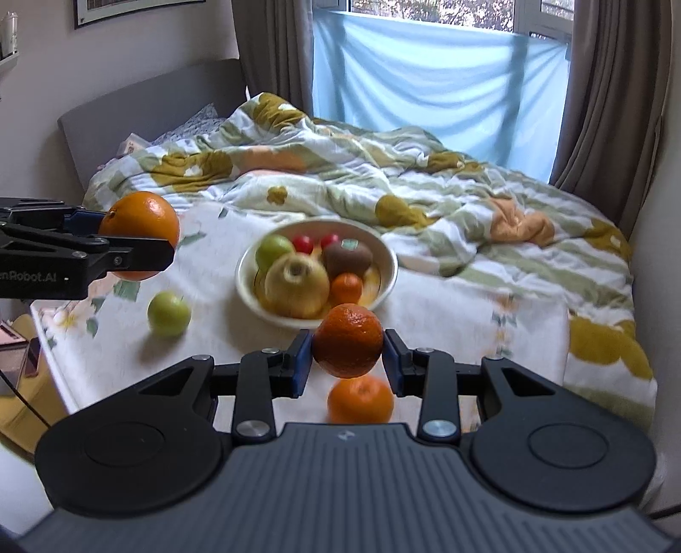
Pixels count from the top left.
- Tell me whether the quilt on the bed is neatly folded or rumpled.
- The quilt is rumpled and spread loosely over the bed.
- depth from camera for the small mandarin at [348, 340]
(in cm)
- ~12.4 cm
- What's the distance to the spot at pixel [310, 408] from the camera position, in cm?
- ~26.9 cm
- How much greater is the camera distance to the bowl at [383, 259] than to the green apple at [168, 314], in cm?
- ~9.2 cm
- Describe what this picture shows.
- A black gripper is in front of a table with a light floral cloth and a bowl of fruit, with another gripper at the left and a bed and a window behind.
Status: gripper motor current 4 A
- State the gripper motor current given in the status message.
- The gripper motor current is 4 A.
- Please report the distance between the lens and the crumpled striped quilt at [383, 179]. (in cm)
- ~91.4 cm
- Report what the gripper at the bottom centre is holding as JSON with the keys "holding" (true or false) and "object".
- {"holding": true, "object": "orange round fruit"}
